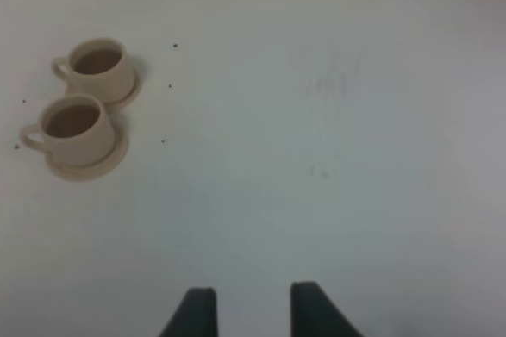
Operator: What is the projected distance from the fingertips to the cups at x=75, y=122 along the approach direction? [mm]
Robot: 348 mm
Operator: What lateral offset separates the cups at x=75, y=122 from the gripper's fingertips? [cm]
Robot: 13 cm to the left
